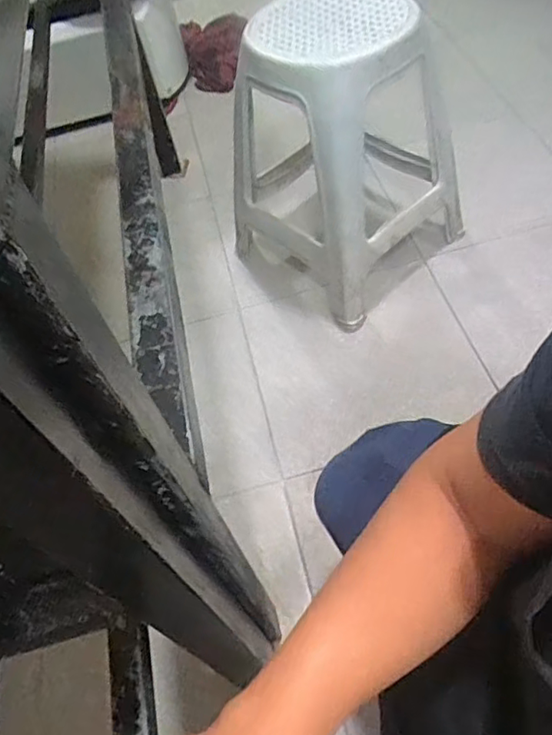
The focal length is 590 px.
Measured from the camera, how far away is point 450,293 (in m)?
1.119

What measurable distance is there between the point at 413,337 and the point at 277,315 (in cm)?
26.4

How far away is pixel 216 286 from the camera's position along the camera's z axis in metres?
1.207

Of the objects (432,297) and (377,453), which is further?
(432,297)

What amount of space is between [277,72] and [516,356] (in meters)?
0.634

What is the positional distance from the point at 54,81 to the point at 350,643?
1.735 m

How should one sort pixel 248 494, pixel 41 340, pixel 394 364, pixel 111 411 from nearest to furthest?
pixel 41 340, pixel 111 411, pixel 248 494, pixel 394 364

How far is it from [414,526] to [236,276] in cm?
89.8

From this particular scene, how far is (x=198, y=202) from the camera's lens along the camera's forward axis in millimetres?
1332

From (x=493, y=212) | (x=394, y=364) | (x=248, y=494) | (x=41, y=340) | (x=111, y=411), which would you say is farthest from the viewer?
(x=493, y=212)

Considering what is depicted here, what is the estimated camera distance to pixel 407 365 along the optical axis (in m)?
1.072

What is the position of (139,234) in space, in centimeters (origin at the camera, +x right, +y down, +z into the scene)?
(-16.4, -15.9, 70.3)

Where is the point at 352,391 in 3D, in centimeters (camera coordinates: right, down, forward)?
(13.8, 4.4, 105.3)

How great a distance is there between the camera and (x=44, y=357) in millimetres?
283

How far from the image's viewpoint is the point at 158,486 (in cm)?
40.6

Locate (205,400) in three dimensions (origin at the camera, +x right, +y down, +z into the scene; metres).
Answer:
(-0.126, 0.060, 1.051)

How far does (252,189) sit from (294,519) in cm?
71.1

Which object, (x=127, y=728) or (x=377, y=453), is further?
(x=377, y=453)

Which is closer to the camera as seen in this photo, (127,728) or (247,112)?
(127,728)

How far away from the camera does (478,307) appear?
1107mm

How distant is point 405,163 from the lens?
1.152 meters

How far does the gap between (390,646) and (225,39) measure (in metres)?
1.765

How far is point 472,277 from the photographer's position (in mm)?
1142
